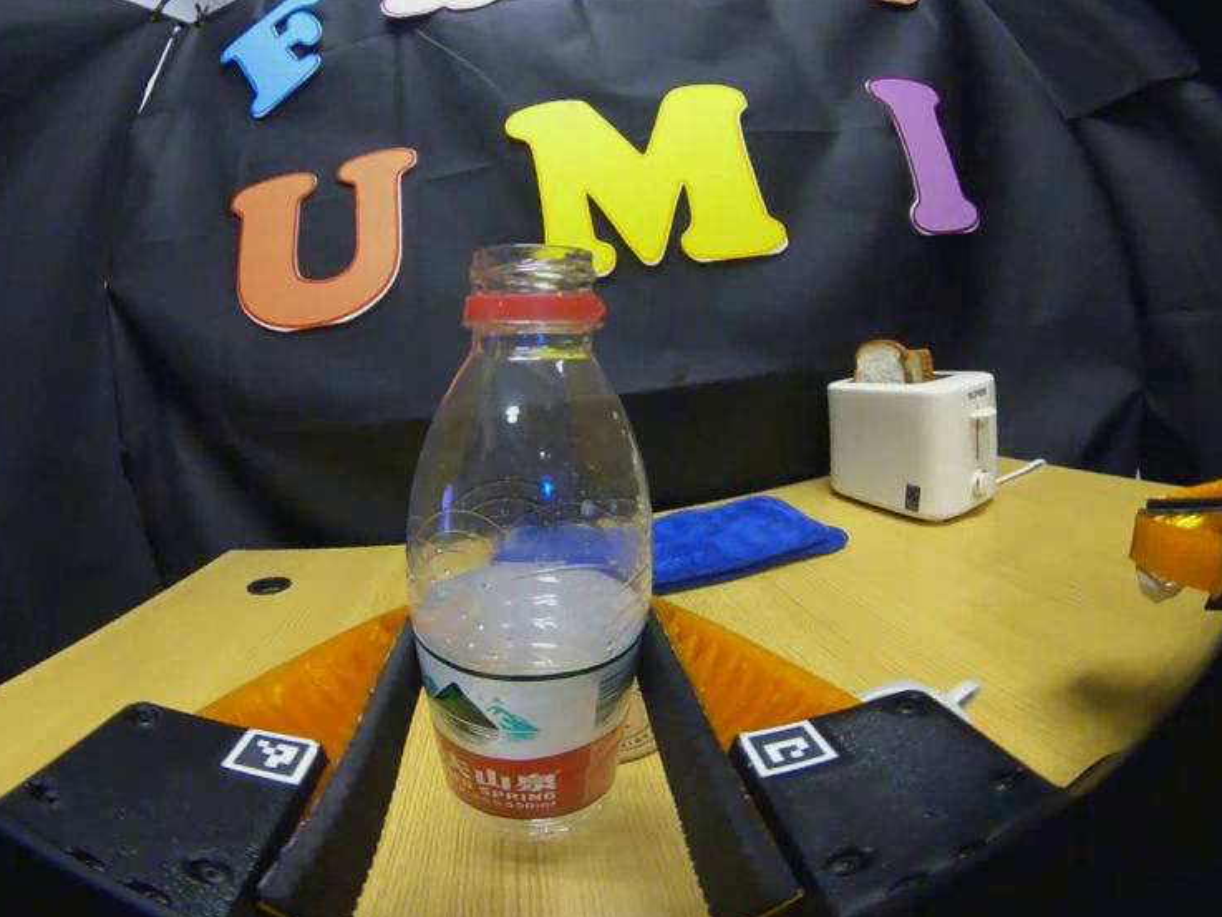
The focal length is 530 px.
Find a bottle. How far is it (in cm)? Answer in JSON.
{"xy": [526, 533], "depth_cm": 9.6}
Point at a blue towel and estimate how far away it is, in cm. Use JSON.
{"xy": [725, 541], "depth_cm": 43.4}
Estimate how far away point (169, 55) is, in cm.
68.8
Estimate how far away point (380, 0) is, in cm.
67.1
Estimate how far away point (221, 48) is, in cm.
70.1
